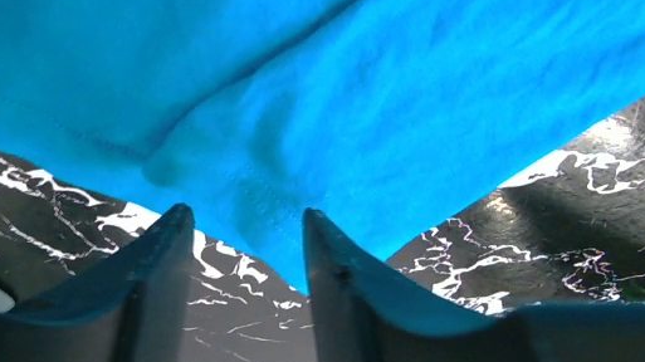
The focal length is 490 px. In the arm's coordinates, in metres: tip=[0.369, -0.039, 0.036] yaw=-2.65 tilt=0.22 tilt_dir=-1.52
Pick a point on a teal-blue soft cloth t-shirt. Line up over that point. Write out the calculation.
Teal-blue soft cloth t-shirt: at (250, 35)
Where the gripper would land: (246, 182)
Error right in the image ≈ 0.002 m
Error up in the image ≈ 0.050 m
Image right, in the arm's axes = (cos(yaw), sin(yaw)) = (cos(-2.65), sin(-2.65)) = (-0.882, -0.472)
Image up, in the arm's axes = (-sin(yaw), cos(yaw)) = (0.472, -0.882)
Move = error right · image right + error up · image up = 0.002 · (-0.882, -0.472) + 0.050 · (0.472, -0.882) = (0.022, -0.045) m
Goal = tip + move = (0.369, -0.039) + (0.022, -0.045) = (0.391, -0.084) m
Distance to move = √(0.022² + (-0.045)²) = 0.050 m
Lined up before the move (within 0.02 m)? 0.050 ≥ 0.02, so no
